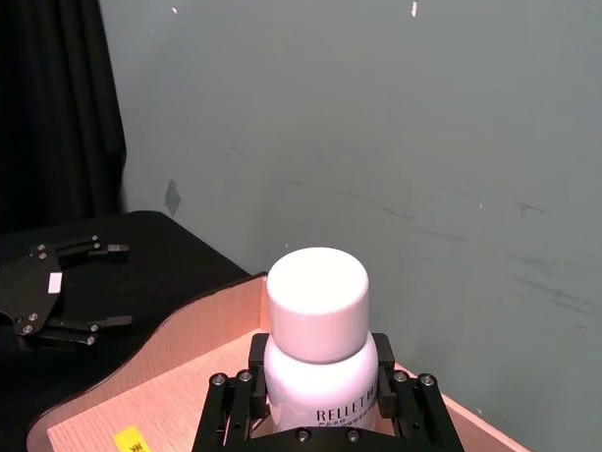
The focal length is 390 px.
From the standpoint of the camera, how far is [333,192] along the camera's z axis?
17.75 inches

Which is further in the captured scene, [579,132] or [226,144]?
[226,144]

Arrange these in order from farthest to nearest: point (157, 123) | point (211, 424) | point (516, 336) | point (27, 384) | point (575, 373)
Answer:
point (157, 123)
point (27, 384)
point (516, 336)
point (575, 373)
point (211, 424)

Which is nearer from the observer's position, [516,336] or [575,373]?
[575,373]

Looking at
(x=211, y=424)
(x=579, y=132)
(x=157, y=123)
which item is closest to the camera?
(x=211, y=424)

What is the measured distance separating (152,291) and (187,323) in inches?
10.86

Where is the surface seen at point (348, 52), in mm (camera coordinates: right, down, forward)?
(48, -177, 393)

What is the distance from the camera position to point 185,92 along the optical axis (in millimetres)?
644

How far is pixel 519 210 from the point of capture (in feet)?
1.00

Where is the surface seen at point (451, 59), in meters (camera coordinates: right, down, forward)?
(0.125, -0.138, 0.319)

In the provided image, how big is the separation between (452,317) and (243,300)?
20.1 cm

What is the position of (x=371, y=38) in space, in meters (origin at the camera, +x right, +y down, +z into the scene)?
(0.068, -0.180, 0.369)

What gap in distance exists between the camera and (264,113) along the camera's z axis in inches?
20.02

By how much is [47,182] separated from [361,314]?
37.30 inches

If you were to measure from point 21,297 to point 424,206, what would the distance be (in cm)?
34.5

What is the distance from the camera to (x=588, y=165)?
266 mm

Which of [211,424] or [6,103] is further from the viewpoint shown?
[6,103]

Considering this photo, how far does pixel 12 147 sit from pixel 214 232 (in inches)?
19.62

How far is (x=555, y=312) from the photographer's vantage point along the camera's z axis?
30.3cm

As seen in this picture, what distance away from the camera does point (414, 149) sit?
36.2cm

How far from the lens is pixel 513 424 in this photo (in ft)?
1.14

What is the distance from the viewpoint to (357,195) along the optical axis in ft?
1.39

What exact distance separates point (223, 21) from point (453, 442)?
561 mm
